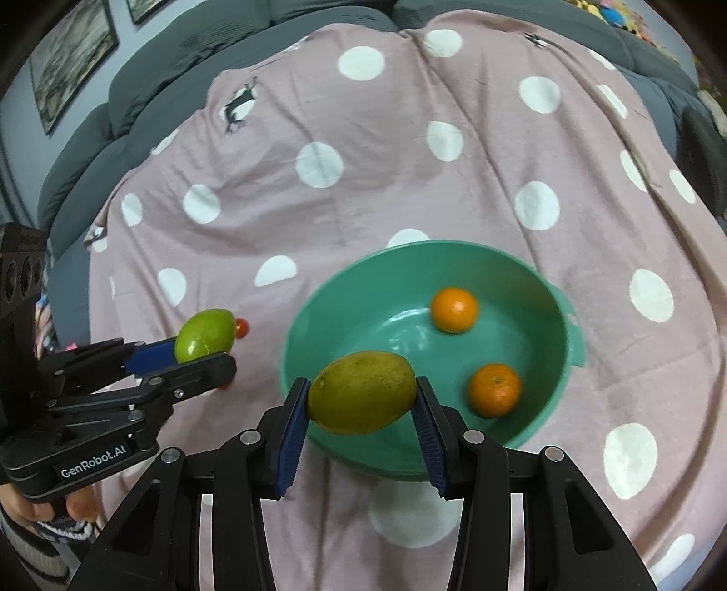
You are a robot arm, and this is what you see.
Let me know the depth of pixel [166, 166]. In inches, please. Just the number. 13.7
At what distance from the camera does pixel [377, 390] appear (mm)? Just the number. 97
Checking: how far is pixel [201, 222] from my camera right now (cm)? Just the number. 38.5
